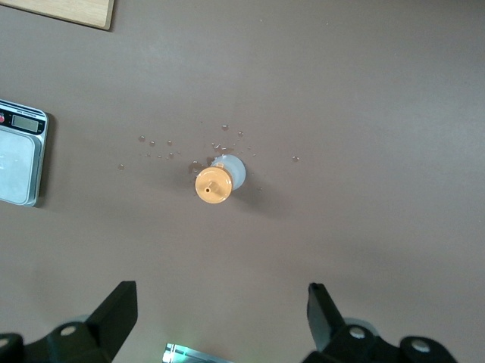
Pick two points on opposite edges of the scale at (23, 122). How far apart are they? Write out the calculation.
Real size ≈ 19.9 cm
Edge pixels: (24, 106), (24, 205)
Size in the image = 205 - 106 = 99 px
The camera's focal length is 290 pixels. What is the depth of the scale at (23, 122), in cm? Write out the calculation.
Depth = focal length × real size / size in the image = 290 × 19.9 / 99 = 58.3 cm
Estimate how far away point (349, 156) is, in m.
0.550
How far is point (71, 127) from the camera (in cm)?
59.4
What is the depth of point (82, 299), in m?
0.654
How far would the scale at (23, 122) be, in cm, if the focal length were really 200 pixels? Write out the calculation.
Depth = focal length × real size / size in the image = 200 × 19.9 / 99 = 40.2 cm
